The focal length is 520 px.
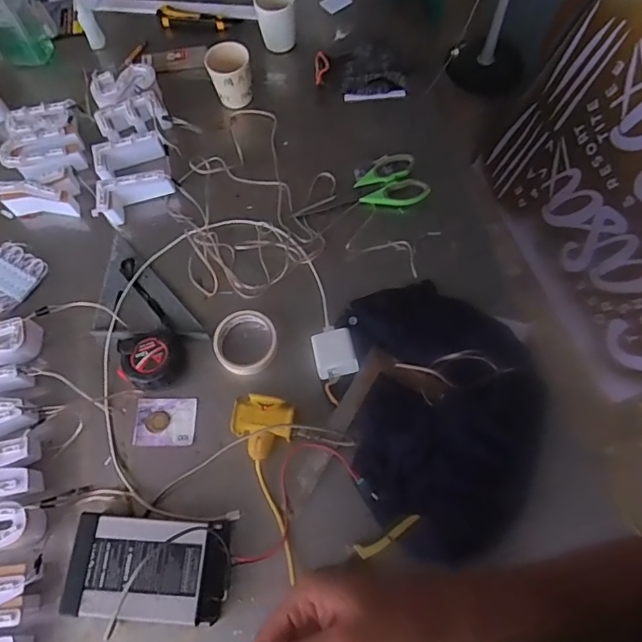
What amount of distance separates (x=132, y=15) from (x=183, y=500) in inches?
37.12

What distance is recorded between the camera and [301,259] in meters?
0.797

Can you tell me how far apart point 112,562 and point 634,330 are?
1.366 metres

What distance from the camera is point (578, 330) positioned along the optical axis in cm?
157.0

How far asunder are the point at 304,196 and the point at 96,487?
0.542 meters

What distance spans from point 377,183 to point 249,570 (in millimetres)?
603

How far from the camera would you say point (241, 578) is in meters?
0.636

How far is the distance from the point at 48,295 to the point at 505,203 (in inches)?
56.41

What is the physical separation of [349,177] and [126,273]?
1.295 ft

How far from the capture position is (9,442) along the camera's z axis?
2.221 ft

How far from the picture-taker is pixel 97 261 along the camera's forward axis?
0.813 metres

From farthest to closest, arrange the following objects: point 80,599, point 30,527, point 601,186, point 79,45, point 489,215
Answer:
point 489,215 > point 601,186 > point 79,45 > point 30,527 > point 80,599

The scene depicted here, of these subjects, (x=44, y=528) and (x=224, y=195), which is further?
(x=224, y=195)

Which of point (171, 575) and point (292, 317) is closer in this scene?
point (171, 575)

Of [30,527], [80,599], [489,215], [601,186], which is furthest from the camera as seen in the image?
[489,215]

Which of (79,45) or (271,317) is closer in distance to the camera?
(271,317)

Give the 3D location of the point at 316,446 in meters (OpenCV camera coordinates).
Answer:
(-0.006, 0.166, 0.678)

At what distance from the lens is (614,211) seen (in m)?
1.349

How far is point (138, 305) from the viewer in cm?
77.9

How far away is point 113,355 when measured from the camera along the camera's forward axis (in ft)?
2.429

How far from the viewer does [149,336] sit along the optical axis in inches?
29.34

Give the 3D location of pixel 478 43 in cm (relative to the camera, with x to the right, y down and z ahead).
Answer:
(60.6, -106.8, 198.3)

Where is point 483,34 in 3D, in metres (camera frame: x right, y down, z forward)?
(0.616, -1.085, 1.948)
